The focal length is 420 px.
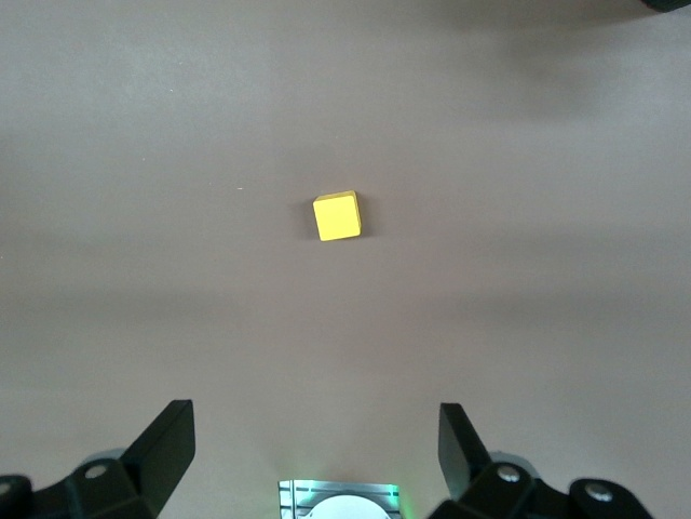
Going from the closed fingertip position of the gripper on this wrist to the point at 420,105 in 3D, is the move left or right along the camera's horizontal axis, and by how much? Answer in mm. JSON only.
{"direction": "right", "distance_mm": 99}

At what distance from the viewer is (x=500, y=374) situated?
0.61 meters

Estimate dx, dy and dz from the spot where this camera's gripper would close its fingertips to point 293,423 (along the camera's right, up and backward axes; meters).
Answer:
(-0.076, -0.195, -0.491)

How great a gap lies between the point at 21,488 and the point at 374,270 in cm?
48.5

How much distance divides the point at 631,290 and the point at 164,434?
2.030 ft

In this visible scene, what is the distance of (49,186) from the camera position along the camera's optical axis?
1.853ft

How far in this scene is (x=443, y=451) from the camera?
0.14 metres

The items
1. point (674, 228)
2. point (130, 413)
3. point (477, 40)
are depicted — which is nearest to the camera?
point (477, 40)

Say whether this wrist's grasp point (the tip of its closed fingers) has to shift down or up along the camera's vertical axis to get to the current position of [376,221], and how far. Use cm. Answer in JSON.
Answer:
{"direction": "up", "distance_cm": 11.3}

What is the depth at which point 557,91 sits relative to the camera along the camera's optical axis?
496 millimetres

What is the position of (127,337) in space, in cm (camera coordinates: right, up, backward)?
(-33.2, -11.6, -62.7)

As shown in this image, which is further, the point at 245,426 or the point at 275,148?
the point at 245,426

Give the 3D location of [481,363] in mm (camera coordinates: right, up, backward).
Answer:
(193, -149, -605)

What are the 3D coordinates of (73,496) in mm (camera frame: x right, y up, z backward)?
(-65, -56, -98)

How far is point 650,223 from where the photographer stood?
534mm

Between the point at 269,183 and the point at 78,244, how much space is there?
293mm

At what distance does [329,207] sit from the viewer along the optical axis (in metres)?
0.50

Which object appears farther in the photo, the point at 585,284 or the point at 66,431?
the point at 66,431

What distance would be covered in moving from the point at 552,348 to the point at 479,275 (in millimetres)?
156

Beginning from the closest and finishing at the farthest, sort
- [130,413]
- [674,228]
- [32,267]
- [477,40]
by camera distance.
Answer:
[477,40] → [674,228] → [32,267] → [130,413]

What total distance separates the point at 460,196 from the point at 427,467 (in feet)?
1.42

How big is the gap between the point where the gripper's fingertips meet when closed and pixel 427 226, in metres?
0.42

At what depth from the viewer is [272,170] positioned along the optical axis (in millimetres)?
542

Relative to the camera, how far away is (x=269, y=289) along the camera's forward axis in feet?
1.94

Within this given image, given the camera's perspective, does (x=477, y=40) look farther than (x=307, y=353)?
No

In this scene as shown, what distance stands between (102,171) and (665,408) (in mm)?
867

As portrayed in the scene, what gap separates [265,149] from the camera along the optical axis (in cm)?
53.5
